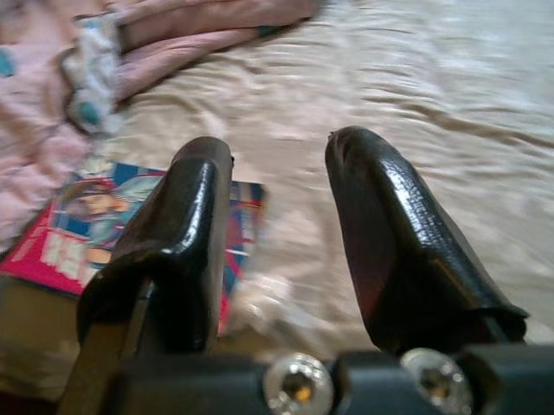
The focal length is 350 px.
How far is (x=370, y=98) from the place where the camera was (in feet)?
1.59

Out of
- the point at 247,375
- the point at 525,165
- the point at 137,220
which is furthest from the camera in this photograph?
the point at 525,165

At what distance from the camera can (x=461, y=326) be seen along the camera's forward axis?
69mm

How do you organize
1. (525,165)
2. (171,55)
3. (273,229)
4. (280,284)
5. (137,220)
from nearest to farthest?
(137,220) → (280,284) → (273,229) → (525,165) → (171,55)

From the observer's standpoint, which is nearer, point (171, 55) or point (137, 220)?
point (137, 220)

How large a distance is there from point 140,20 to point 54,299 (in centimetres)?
39.7

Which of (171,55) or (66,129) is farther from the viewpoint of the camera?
(171,55)

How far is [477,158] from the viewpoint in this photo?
40.6cm

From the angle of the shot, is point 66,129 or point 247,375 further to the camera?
point 66,129

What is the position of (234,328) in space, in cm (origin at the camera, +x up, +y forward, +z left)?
(-9.9, 27.4, 3.0)

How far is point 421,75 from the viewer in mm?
523

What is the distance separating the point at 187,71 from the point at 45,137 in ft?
0.73

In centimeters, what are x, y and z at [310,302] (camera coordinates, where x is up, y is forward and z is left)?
(-8.3, 29.4, -3.2)

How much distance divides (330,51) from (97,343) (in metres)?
0.59

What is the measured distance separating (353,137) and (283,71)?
48.3cm

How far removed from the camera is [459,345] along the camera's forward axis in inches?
2.73

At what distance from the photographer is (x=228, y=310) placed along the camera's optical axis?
0.910ft

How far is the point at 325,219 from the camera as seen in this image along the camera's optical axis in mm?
348

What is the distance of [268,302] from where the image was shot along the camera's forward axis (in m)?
0.28

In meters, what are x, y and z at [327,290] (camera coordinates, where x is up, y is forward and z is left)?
(-0.075, 0.300, -0.048)

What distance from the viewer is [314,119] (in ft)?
1.49

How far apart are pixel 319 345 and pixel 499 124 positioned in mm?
378

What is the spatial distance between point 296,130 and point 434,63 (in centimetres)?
28.3
